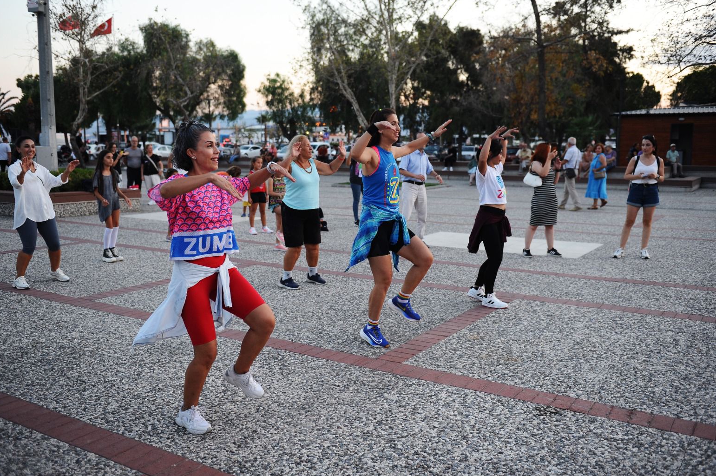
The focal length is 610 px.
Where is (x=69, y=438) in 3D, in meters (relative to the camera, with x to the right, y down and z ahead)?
(-1.61, 1.12, 3.40)

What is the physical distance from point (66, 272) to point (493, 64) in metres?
26.8

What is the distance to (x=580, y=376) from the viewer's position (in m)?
4.30

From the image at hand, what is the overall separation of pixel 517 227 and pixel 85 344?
9.50 meters

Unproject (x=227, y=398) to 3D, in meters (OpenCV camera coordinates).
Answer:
(-0.85, 1.05, 3.99)

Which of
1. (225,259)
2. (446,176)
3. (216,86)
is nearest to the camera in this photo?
(225,259)

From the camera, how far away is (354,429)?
350 cm

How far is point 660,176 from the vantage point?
8.62 metres

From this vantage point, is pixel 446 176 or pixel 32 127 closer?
pixel 446 176

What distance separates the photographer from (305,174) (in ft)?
23.4

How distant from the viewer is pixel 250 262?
8.83 m

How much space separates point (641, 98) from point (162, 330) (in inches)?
1782

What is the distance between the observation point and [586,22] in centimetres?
2839

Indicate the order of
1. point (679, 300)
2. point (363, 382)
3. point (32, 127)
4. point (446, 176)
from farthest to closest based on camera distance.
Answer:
point (32, 127) > point (446, 176) > point (679, 300) > point (363, 382)

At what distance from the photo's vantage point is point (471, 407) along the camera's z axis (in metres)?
3.79

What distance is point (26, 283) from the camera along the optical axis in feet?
23.1

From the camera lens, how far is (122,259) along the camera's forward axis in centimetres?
882

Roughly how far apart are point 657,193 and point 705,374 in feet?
16.6

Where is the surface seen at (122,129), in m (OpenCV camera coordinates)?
(-25.66, -11.79, 66.31)

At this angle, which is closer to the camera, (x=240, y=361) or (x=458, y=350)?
(x=240, y=361)

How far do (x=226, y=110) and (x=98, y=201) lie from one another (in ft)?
121

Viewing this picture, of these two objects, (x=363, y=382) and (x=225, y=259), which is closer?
(x=225, y=259)

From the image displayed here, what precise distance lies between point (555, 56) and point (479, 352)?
28.3 meters
